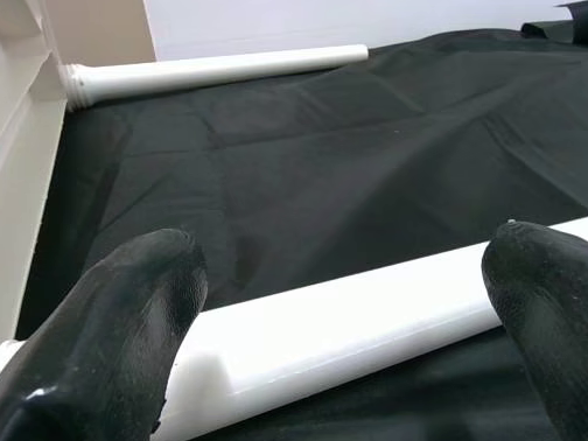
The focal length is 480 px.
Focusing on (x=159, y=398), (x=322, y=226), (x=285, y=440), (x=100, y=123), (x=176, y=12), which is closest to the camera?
(x=159, y=398)

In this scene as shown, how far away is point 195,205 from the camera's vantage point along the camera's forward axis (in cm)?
31.5

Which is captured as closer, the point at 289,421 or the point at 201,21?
the point at 289,421

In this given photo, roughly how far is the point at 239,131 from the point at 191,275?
1.074 ft

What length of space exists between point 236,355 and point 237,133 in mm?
278

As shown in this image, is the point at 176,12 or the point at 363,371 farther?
the point at 176,12

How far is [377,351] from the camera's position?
0.165 metres

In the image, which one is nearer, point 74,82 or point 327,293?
point 327,293

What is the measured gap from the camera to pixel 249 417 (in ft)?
0.560

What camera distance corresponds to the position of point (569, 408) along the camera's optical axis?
0.239 feet

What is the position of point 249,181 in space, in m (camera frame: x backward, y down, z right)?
(-0.341, -0.028, -0.032)

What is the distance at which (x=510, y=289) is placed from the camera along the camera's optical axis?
0.090 metres

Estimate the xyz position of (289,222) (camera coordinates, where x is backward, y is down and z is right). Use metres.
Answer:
(-0.294, 0.001, -0.002)

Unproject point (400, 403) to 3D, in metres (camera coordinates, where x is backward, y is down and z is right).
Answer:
(-0.176, 0.068, 0.040)

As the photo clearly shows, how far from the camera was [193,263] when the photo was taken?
93mm

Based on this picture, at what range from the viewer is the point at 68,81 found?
41.2cm

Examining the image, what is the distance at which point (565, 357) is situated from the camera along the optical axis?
73 millimetres

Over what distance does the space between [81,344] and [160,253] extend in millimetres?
25

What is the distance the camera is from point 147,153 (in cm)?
37.5

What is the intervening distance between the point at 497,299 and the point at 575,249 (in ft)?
0.074

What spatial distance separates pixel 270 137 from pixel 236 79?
111 millimetres

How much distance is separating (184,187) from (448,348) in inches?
8.47

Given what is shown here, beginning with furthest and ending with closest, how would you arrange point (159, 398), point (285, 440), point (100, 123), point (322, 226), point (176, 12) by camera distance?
point (176, 12), point (100, 123), point (322, 226), point (285, 440), point (159, 398)
